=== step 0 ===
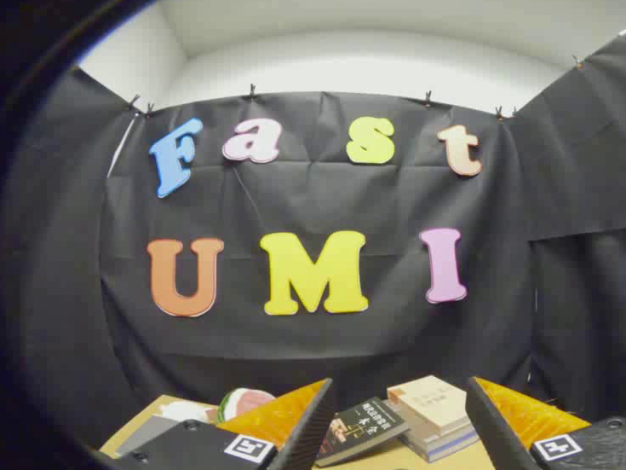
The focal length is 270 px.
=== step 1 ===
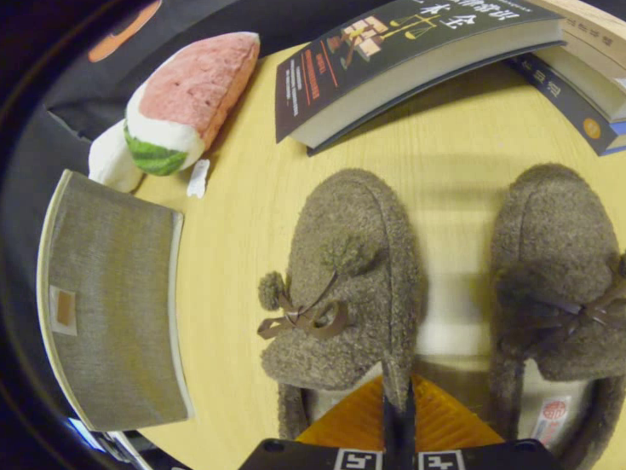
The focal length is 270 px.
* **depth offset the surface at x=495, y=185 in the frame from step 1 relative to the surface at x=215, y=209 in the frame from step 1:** -5 inches
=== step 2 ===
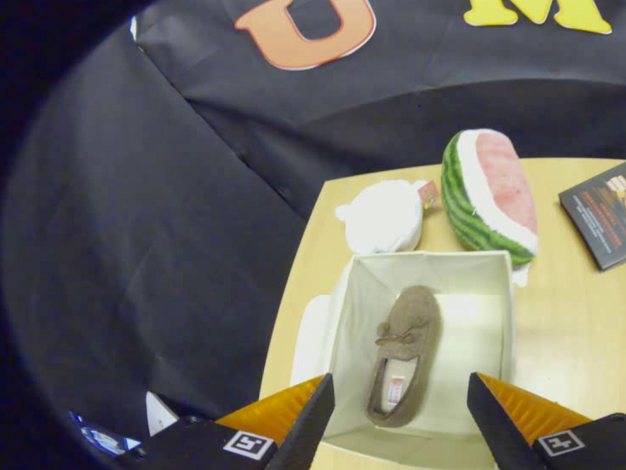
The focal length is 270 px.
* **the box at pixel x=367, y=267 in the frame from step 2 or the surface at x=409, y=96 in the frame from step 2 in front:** the box at pixel x=367, y=267 in the frame from step 2
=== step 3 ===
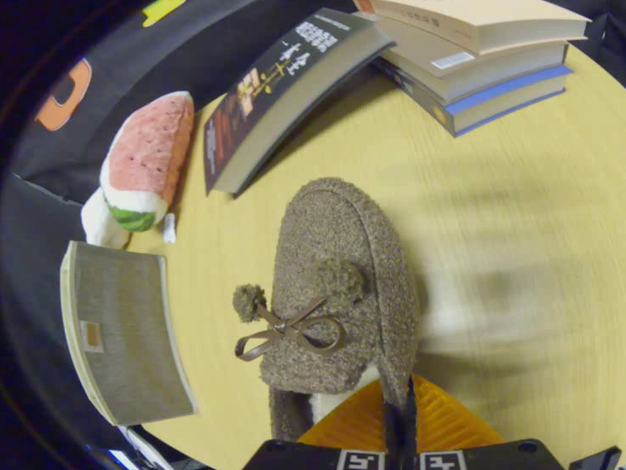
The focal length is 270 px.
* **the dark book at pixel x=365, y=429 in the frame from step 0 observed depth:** 19 inches
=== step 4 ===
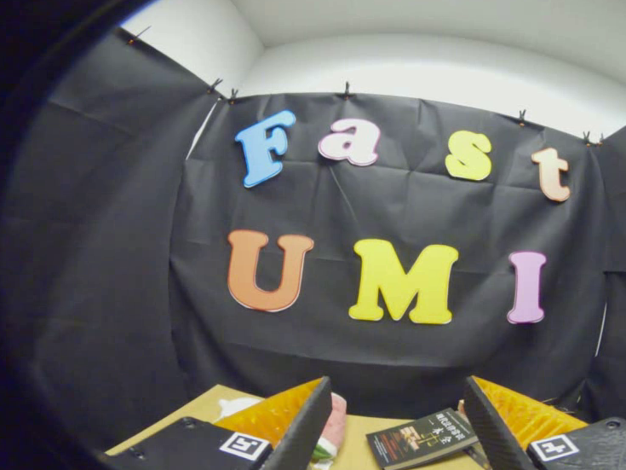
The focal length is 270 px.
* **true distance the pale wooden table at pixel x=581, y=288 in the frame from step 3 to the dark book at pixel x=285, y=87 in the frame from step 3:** 13 inches
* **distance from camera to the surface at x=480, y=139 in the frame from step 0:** 42 inches
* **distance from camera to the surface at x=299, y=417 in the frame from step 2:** 4 inches
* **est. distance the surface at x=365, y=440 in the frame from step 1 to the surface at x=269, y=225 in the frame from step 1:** 8 inches
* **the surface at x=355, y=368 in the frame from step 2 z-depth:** 12 inches
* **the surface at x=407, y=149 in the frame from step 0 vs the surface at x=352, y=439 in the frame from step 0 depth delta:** 25 inches
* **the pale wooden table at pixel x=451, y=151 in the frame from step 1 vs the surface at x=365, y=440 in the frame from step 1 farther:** the pale wooden table at pixel x=451, y=151 in the frame from step 1
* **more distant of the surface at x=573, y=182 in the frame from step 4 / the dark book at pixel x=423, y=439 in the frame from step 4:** the surface at x=573, y=182 in the frame from step 4
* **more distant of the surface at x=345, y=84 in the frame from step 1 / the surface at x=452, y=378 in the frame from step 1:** the surface at x=345, y=84 in the frame from step 1
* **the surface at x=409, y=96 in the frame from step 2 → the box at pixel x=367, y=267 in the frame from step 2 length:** 19 inches
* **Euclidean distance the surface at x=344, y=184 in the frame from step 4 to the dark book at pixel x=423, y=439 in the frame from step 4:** 40 inches
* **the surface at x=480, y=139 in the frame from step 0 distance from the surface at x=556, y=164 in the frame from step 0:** 17 inches
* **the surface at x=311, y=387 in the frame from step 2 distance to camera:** 5 inches
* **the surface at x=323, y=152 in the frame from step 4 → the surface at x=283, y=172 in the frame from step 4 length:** 8 inches
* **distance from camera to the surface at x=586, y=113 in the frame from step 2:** 13 inches
